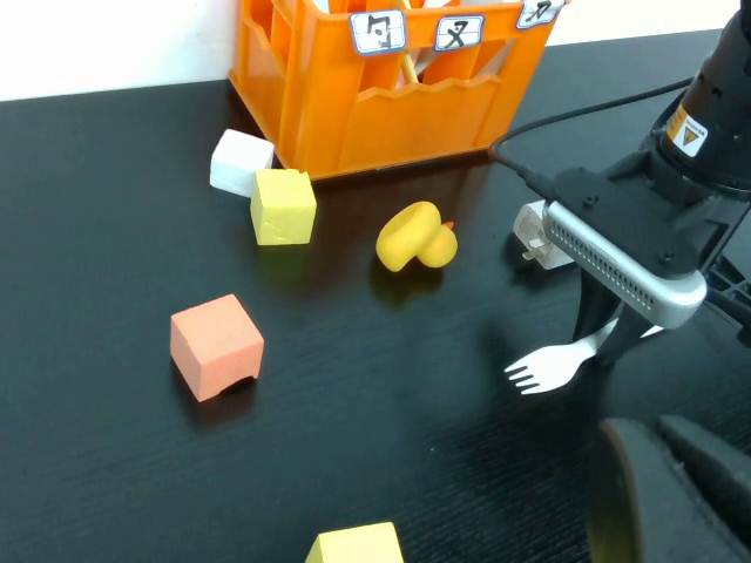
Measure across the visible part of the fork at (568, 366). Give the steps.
True span ≈ 2.2 cm
Endpoints: (560, 345), (573, 378)
Span in pixels = sqrt((573 - 560)^2 + (378 - 345)^2) = 35 px
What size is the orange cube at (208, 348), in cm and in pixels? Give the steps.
True span ≈ 5.0 cm
Endpoints: (176, 363), (256, 327)
Span in pixels = sqrt((256 - 176)^2 + (363 - 327)^2) = 88 px
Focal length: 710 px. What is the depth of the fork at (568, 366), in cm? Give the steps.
Depth = focal length * true span / span in pixels = 710 * 2.2 / 35 = 44.6 cm
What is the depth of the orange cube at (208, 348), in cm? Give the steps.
Depth = focal length * true span / span in pixels = 710 * 5.0 / 88 = 40.3 cm
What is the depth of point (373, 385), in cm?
41.8
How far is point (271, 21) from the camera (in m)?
0.502
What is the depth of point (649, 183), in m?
0.372
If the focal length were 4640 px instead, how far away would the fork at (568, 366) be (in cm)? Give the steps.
Depth = focal length * true span / span in pixels = 4640 * 2.2 / 35 = 291.7 cm
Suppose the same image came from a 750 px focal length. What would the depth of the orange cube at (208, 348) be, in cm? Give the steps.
Depth = focal length * true span / span in pixels = 750 * 5.0 / 88 = 42.6 cm
